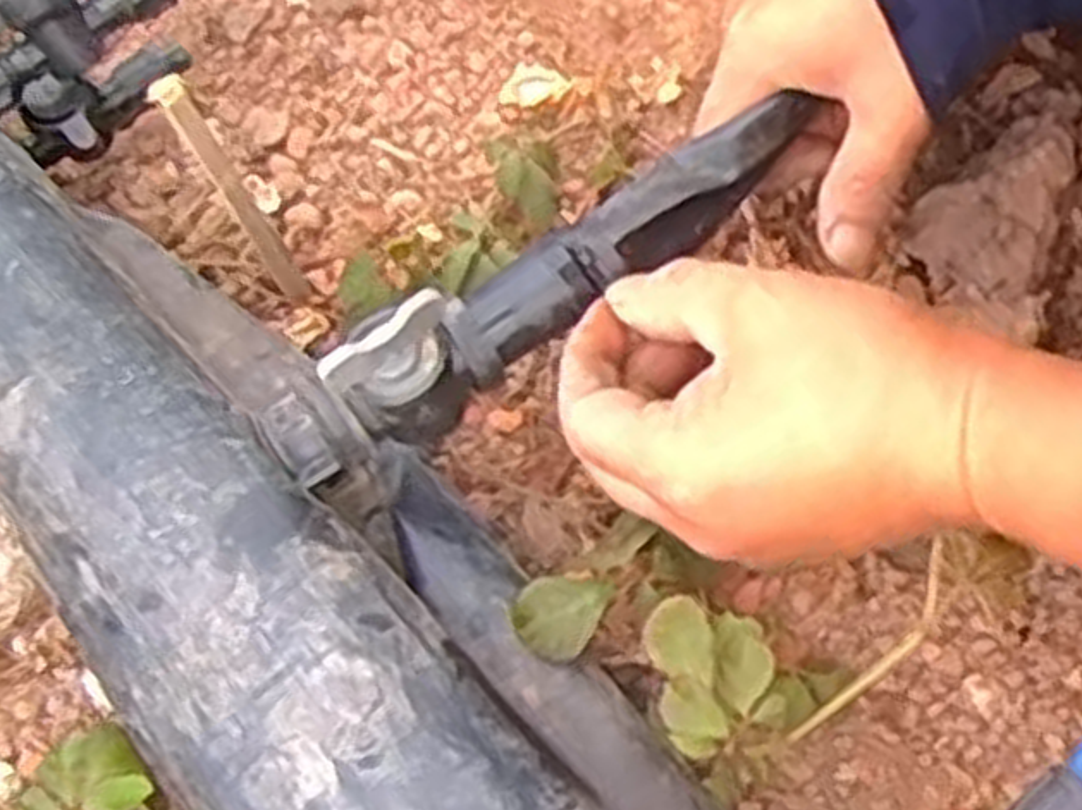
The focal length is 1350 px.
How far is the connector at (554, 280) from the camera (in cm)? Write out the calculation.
Opposite edges: (290, 472), (804, 92)
Physical span ≈ 19.6 cm
Span in the image = √((804 − 290)² + (472 − 92)²) = 639 px
Depth = focal length × physical span ÷ span in the image = 1350 × 19.6 ÷ 639 = 41.4 cm
